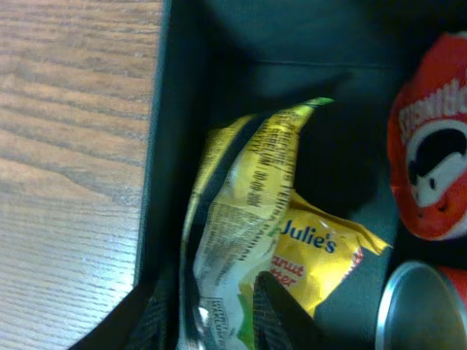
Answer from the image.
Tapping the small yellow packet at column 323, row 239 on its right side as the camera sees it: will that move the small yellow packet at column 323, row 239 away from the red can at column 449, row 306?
yes
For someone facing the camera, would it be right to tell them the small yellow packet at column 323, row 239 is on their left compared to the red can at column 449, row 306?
no
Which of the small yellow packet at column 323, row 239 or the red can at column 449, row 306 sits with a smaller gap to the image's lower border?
the red can
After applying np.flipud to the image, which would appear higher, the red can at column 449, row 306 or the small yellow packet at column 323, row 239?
the red can
